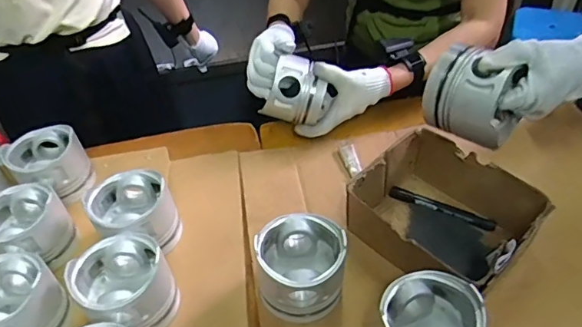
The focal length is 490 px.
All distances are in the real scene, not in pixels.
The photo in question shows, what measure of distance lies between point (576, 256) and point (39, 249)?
0.676 m

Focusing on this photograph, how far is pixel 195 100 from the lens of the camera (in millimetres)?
1422

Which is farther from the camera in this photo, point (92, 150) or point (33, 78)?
point (33, 78)

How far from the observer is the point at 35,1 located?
856 mm

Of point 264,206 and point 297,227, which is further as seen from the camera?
point 264,206

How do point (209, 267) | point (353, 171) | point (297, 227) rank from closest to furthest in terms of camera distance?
1. point (297, 227)
2. point (209, 267)
3. point (353, 171)

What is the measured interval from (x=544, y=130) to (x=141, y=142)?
0.646 meters

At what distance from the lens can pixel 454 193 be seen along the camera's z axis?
2.224 feet

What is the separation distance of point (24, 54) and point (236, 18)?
3.653 feet

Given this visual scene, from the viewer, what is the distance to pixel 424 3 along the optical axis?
2.960 ft

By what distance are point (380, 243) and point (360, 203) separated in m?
0.059

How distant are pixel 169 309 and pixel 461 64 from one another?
437 mm

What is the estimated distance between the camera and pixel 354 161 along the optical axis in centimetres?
74.8

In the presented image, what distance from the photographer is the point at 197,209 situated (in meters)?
0.726

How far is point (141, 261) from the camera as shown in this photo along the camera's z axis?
0.599 metres

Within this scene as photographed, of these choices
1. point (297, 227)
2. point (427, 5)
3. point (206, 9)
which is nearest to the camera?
point (297, 227)

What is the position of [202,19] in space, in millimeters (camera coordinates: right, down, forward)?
(-350, -569, 1966)

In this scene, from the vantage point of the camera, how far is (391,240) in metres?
0.581

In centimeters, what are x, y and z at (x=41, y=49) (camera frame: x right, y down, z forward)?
(-46.1, -21.0, 92.4)

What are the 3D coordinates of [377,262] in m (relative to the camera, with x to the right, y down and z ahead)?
(0.113, 0.129, 0.639)

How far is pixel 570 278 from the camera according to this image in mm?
599

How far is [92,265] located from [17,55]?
541mm

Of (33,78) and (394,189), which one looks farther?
(33,78)
